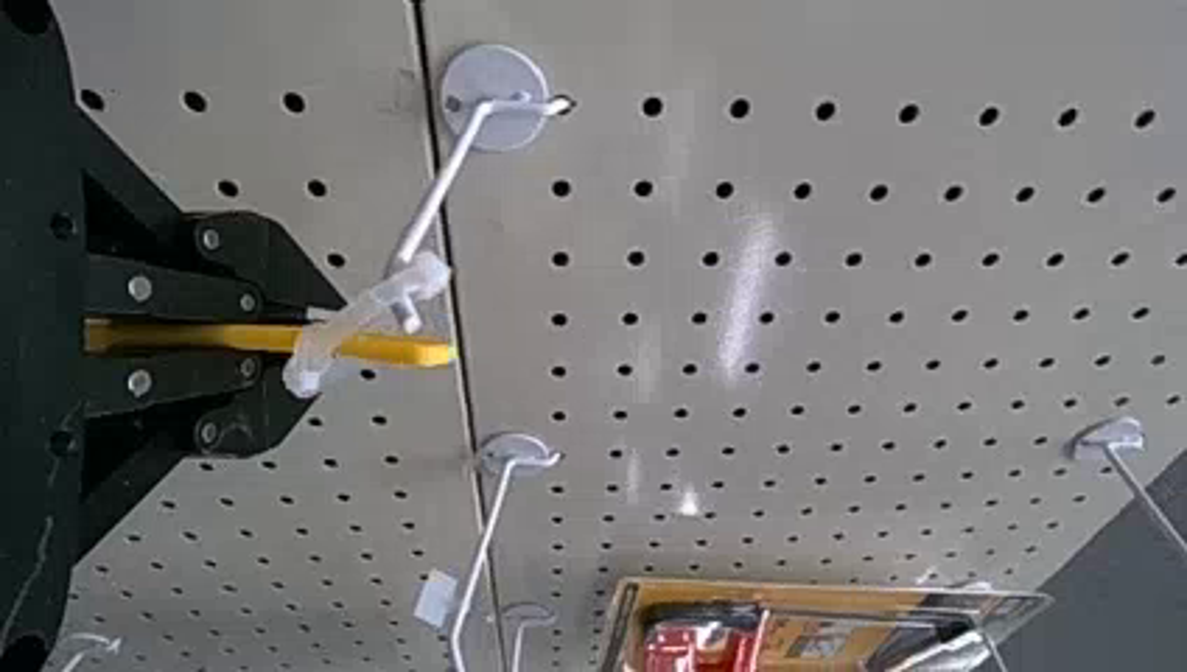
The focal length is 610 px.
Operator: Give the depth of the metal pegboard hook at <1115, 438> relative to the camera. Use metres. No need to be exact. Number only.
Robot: 0.32
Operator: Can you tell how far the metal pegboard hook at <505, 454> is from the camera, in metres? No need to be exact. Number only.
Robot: 0.29
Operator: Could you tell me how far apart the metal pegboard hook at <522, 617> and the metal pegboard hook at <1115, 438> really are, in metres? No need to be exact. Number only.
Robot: 0.37
